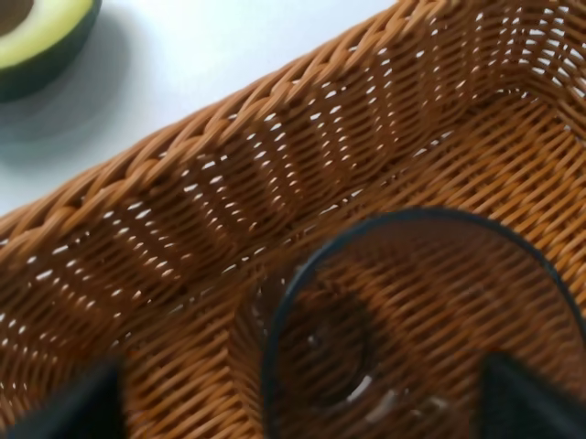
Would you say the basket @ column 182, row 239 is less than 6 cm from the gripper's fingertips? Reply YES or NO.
NO
